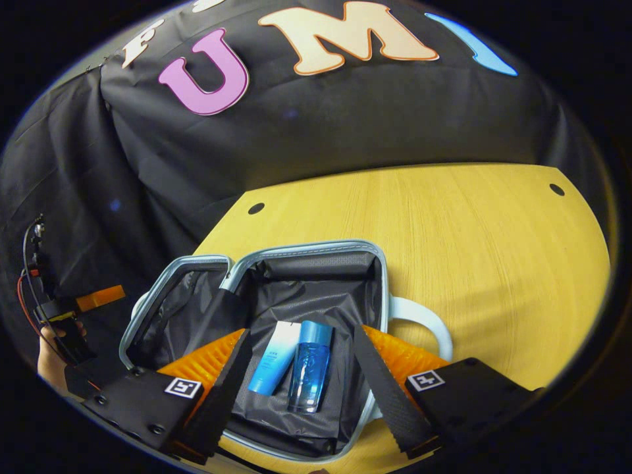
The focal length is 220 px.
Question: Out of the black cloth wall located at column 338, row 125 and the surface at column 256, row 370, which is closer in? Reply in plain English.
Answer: The surface at column 256, row 370 is nearer the lens.

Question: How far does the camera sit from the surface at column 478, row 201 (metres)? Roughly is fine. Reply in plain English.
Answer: It's roughly 0.36 m from the lens.

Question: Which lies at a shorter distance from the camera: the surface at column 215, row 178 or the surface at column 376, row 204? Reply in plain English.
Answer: The surface at column 376, row 204 sits closer.

